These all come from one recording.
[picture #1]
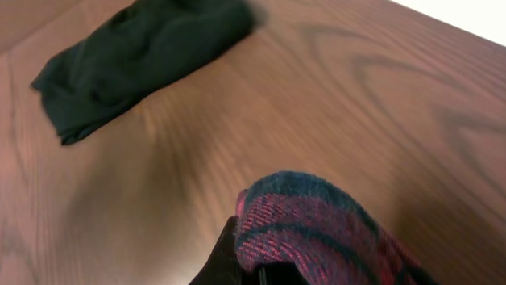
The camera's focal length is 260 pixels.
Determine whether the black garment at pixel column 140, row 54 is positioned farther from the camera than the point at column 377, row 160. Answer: Yes.
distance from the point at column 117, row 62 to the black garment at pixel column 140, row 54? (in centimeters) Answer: Around 3 cm.
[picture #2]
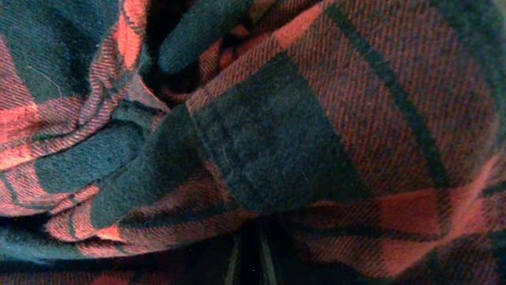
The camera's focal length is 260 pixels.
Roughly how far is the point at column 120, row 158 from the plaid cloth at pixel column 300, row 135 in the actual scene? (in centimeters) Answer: Around 6 cm.
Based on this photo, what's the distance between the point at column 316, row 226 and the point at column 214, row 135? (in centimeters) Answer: Around 4 cm.
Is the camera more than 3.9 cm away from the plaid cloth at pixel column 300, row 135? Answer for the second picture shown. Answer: Yes.
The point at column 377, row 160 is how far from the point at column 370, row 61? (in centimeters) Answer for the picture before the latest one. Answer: Around 12 cm.
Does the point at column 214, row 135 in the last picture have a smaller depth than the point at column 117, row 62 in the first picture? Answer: Yes.
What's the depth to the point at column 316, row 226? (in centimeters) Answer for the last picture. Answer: Around 8 cm.
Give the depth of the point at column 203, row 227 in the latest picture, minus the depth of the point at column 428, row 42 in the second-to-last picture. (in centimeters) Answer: -21 cm.
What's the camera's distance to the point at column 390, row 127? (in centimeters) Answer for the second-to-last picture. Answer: Around 25 cm.
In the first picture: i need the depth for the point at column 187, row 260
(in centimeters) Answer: Around 25 cm.
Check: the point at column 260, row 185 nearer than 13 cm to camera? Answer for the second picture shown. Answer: Yes.
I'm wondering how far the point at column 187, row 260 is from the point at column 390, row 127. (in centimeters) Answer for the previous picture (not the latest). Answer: Around 23 cm.
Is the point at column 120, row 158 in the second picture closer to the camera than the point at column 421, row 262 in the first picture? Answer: Yes.
